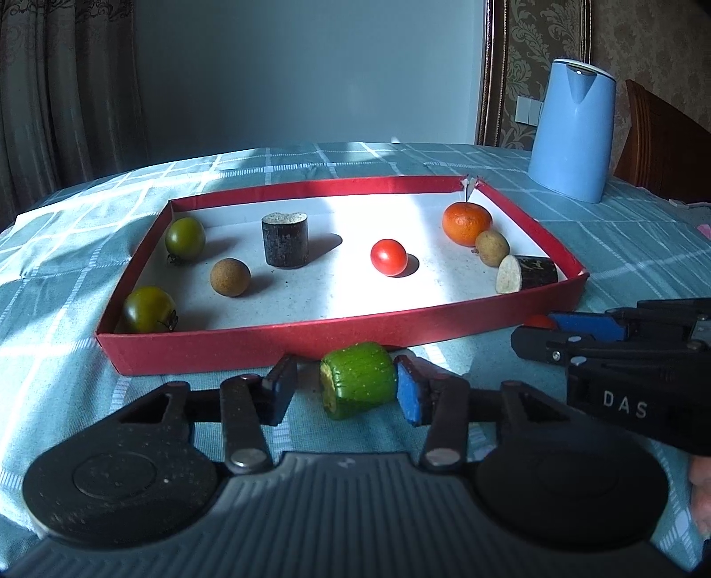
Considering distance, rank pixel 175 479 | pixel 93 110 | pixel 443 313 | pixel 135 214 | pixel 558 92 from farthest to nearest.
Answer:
pixel 93 110 → pixel 558 92 → pixel 135 214 → pixel 443 313 → pixel 175 479

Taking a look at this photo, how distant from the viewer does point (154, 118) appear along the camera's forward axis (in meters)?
0.987

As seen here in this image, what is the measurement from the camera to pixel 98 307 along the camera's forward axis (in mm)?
197

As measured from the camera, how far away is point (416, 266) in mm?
251

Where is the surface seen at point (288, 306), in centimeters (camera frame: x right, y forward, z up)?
(-3.7, 20.8, -1.6)

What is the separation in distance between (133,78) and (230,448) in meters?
1.368

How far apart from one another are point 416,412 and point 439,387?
0.51 inches

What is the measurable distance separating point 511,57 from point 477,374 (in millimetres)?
1032

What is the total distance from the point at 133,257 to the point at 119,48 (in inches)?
47.85

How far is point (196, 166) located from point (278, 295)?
1.296ft

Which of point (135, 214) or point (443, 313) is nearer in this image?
point (443, 313)

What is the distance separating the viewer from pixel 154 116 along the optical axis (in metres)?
0.981

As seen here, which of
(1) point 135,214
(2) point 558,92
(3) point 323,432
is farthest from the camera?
(2) point 558,92

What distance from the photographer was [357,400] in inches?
5.35

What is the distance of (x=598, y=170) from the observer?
400 mm

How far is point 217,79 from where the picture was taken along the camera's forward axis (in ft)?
3.030

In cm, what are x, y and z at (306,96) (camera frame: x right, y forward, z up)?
(-12.9, 96.7, 60.9)

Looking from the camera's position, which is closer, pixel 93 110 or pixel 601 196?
pixel 601 196

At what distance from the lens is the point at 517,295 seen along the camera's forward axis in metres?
0.175

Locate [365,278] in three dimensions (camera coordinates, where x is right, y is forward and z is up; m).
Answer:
(0.014, 0.236, 0.002)

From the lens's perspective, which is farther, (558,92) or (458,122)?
(458,122)

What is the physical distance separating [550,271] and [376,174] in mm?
287

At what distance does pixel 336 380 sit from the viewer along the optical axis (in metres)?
0.137
